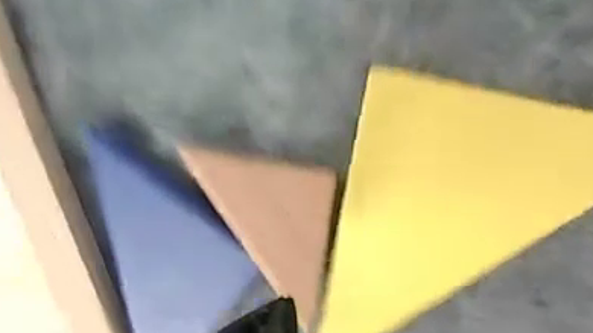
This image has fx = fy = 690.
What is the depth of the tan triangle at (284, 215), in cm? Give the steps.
True span ≈ 2.6 cm
Edges: (244, 244), (338, 178)
Span in pixels = √((338 - 244)² + (244 - 178)²) = 115 px
Distance from the camera = focal length · true span / span in pixels = 690 · 2.6 / 115 = 15.6 cm
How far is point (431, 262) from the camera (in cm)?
15.4
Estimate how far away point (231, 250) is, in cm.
15.7
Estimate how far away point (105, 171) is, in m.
0.154
